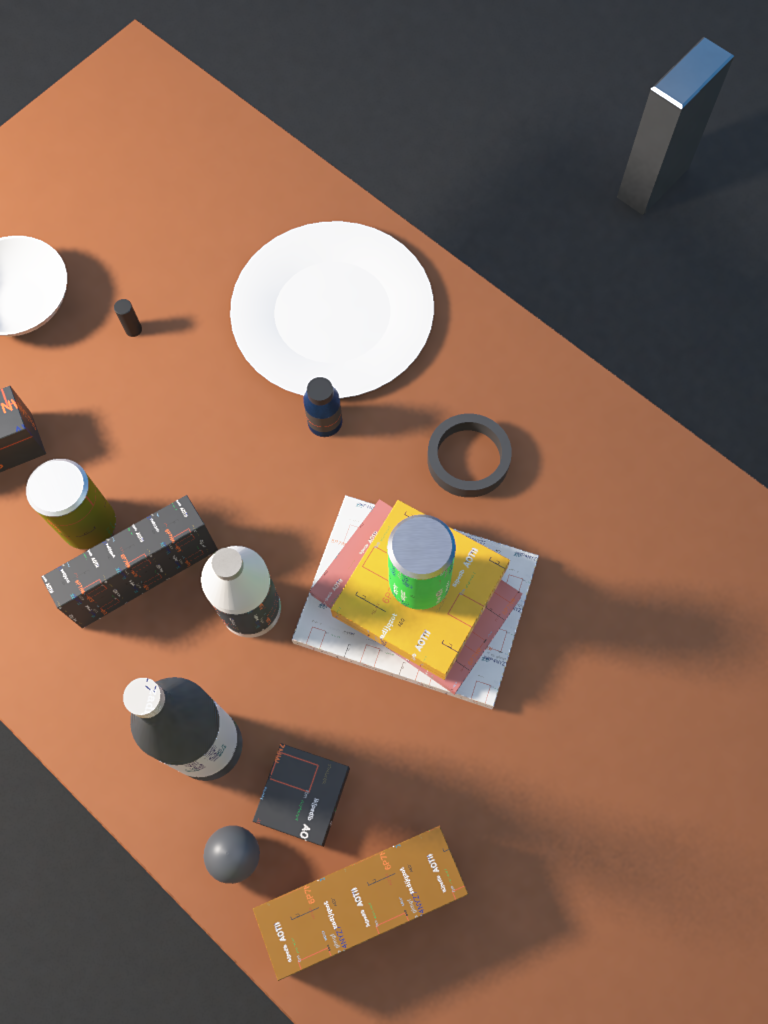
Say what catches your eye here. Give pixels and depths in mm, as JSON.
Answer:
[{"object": "plate", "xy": [332, 308], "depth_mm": 1289}]

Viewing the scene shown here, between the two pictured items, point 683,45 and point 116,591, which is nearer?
point 116,591

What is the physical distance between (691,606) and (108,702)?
0.660 meters

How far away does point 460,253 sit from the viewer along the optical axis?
2110 mm

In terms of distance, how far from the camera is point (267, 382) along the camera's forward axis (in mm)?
1259

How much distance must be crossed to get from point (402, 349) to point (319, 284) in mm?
145

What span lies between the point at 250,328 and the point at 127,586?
1.192 feet

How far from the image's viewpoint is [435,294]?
1.299 metres

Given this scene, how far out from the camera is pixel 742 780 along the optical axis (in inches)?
42.77

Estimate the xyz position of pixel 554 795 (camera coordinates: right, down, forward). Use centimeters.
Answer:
(18.1, 30.1, 108.4)

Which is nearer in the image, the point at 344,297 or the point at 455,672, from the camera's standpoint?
the point at 455,672

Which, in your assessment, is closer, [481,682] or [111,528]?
[481,682]

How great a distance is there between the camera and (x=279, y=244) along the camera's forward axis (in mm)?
1312

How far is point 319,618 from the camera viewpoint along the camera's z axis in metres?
1.133

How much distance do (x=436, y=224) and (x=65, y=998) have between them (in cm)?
159.6

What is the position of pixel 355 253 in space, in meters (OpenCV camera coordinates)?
(-0.037, -0.333, 1.312)

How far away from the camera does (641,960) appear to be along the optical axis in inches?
40.44

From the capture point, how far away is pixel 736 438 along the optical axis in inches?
77.04
